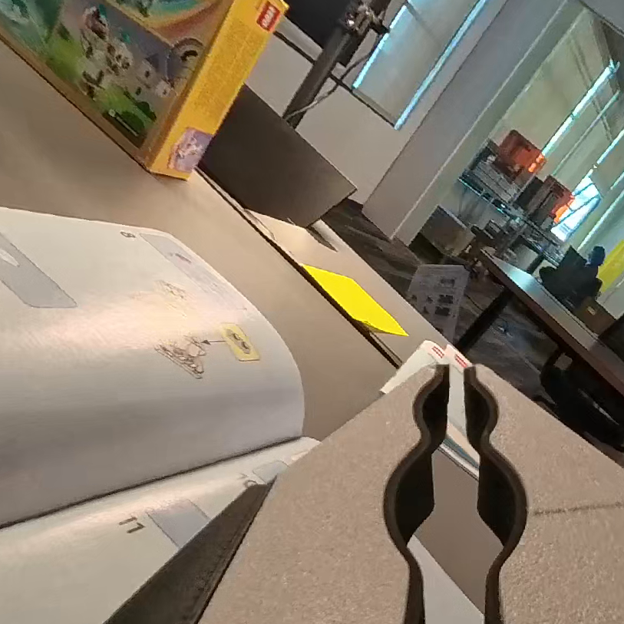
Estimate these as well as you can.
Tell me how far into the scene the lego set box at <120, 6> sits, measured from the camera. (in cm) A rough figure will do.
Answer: Approx. 48 cm.
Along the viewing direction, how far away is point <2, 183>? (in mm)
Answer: Approx. 342 mm.
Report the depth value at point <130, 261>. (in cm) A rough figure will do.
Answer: Approx. 28 cm.
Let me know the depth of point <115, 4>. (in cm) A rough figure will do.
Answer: Approx. 49 cm.
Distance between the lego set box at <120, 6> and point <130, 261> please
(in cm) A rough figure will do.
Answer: Approx. 27 cm.
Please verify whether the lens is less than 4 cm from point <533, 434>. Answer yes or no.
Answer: No.
